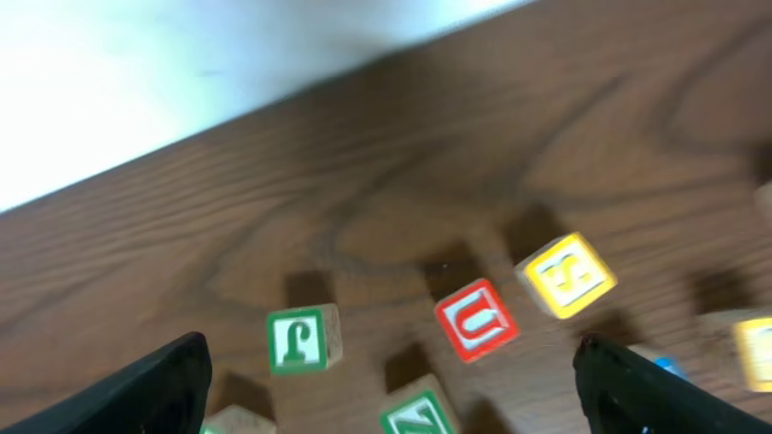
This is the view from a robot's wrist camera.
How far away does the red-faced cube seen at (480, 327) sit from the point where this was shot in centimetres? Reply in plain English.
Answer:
It's about 18.5cm away.
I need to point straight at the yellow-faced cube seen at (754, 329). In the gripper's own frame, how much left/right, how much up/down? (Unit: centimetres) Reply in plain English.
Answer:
Move 15.9cm right and 4.6cm down.
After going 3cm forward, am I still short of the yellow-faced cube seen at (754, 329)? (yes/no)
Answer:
yes
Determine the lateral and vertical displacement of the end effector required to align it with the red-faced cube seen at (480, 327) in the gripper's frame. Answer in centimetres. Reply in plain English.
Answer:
It's 4.4cm right and 5.6cm down in the gripper's frame.
